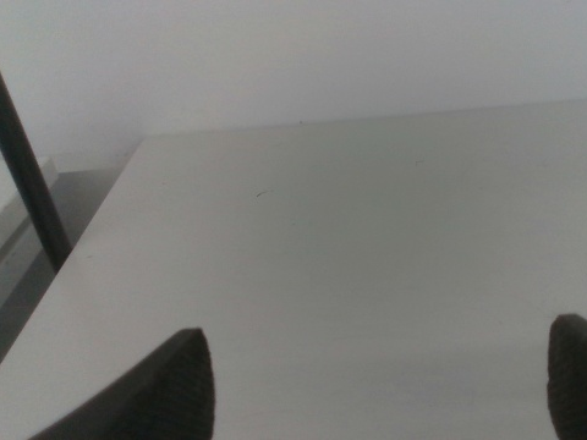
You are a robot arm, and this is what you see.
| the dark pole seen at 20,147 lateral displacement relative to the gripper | left by 9.6 inches |
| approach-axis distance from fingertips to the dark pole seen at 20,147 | 11.1 inches |
